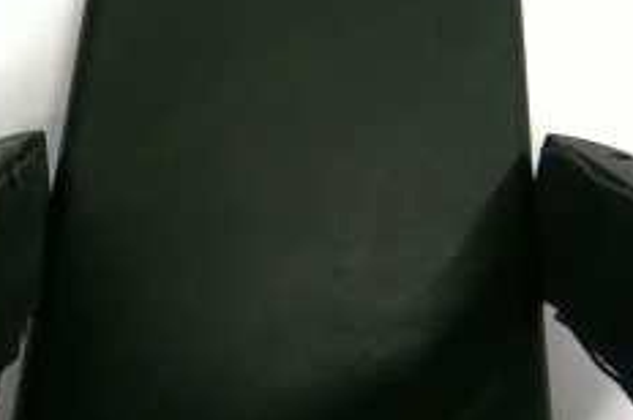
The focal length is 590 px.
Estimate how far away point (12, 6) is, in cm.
11.4
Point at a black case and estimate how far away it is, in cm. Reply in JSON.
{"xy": [287, 323], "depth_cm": 8.5}
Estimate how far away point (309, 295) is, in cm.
8.5
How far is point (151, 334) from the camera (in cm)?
8.5
